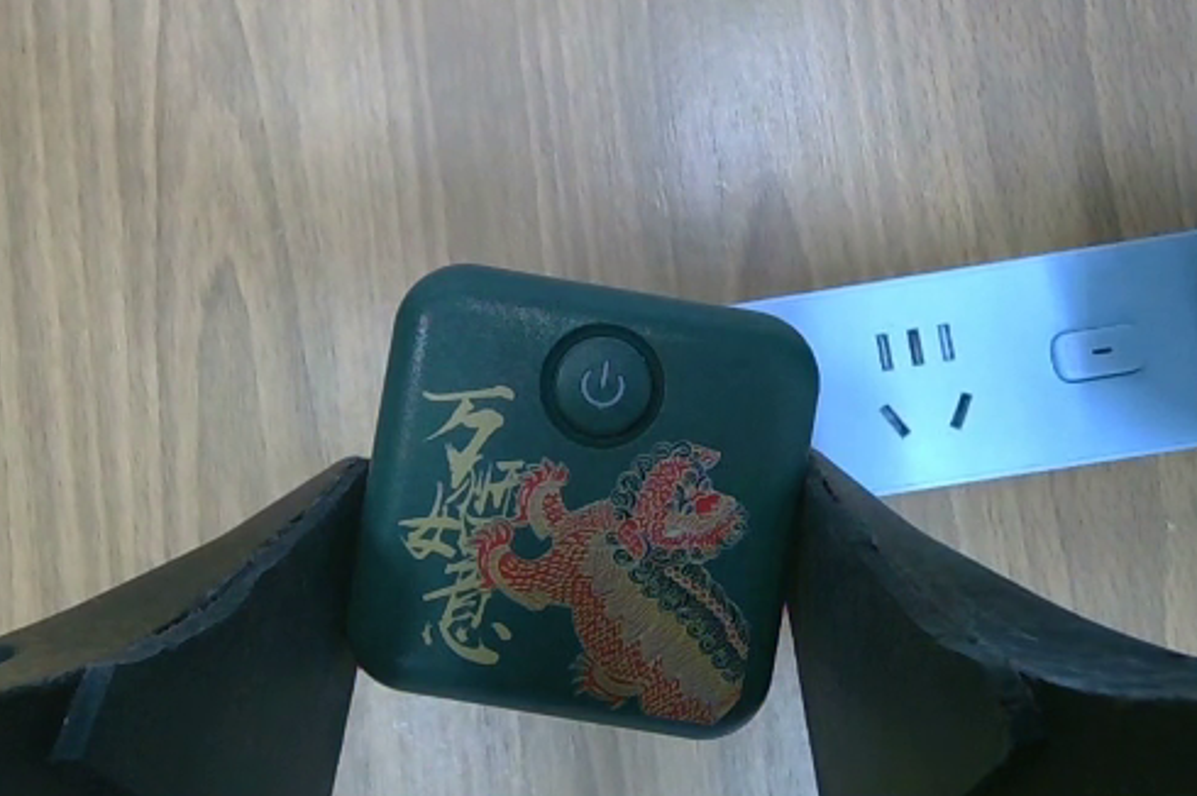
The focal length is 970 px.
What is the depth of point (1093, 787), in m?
0.053
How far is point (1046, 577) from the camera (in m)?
0.219
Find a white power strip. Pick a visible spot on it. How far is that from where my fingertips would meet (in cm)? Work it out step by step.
Where the fingertips would meet: at (579, 476), depth ~ 14.9 cm
White power strip: at (1100, 355), depth ~ 19.4 cm
Forward = object depth - fingertip depth = 19.4 - 14.9 = 4.5 cm
Right of the fingertips ~ 10.4 cm
Down from the fingertips ~ -1.8 cm
Distance = sqrt(forward**2 + right**2 + down**2) = sqrt(4.5**2 + 10.4**2 + (-1.8)**2) = 11.5 cm
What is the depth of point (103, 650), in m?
0.077
